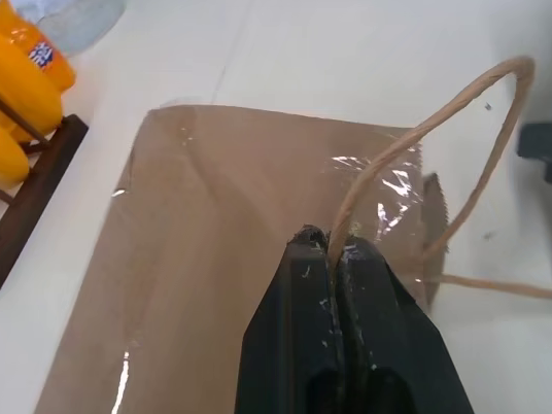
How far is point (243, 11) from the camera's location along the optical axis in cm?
49.0

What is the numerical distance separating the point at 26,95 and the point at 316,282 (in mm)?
434

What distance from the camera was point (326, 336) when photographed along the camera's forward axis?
6.1 centimetres

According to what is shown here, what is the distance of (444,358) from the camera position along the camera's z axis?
60mm

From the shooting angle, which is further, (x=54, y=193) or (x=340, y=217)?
(x=54, y=193)

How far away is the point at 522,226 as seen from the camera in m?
0.201

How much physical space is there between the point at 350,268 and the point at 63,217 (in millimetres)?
383

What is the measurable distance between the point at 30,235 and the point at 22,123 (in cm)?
11.3

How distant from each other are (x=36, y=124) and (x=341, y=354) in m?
0.472

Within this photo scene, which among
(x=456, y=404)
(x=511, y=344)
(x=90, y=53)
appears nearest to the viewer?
(x=456, y=404)

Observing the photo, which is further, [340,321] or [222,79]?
[222,79]

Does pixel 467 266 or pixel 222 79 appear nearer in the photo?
pixel 467 266

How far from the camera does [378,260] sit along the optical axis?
0.244ft

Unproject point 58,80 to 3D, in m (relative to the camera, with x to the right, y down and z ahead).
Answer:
(-0.284, -0.165, 0.540)

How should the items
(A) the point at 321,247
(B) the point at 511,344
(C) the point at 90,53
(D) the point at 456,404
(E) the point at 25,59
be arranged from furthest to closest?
(C) the point at 90,53, (E) the point at 25,59, (B) the point at 511,344, (A) the point at 321,247, (D) the point at 456,404

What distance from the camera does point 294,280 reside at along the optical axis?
0.234 ft

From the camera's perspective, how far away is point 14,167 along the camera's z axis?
0.386m

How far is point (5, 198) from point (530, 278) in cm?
41.6

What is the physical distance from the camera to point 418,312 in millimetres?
66

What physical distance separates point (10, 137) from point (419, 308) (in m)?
0.402

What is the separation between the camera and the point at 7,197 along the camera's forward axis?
1.253ft

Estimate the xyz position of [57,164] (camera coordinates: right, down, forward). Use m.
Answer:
(-0.223, -0.043, 0.422)

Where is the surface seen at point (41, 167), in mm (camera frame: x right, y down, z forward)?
(-234, -40, 415)
